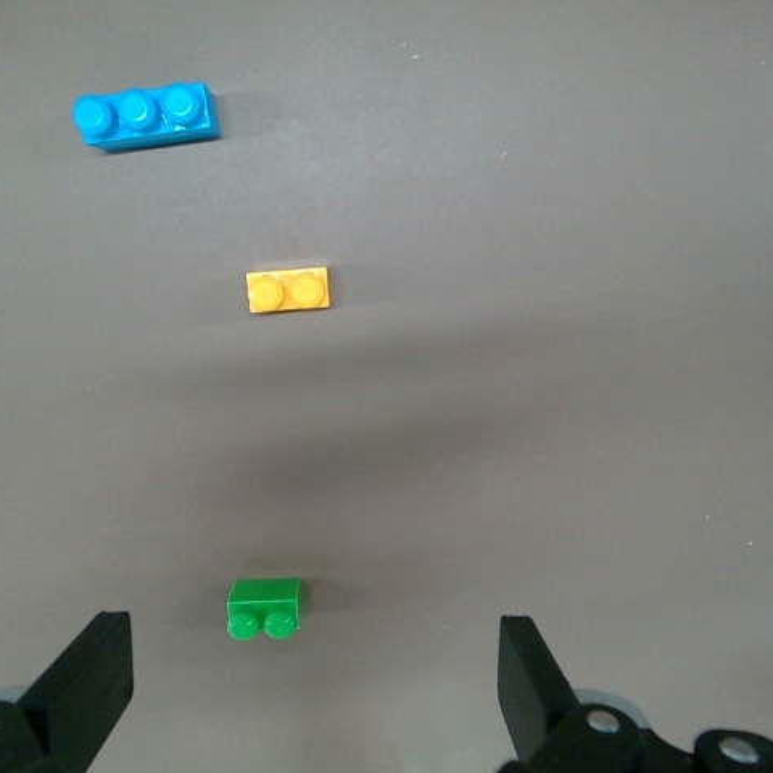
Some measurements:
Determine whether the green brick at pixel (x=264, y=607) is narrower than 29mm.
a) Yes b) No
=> b
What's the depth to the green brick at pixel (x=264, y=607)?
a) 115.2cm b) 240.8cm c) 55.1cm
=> c
